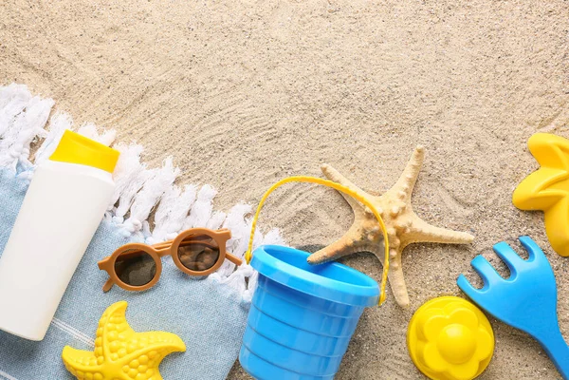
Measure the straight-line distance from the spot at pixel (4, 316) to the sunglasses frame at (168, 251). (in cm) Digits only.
16.7
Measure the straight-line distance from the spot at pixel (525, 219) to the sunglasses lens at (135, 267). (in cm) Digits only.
40.0
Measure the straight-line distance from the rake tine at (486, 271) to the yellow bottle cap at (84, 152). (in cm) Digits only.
41.4
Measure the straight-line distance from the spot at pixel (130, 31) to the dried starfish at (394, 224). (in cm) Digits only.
34.3
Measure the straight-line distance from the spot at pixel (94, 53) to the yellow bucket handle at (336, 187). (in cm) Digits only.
30.3
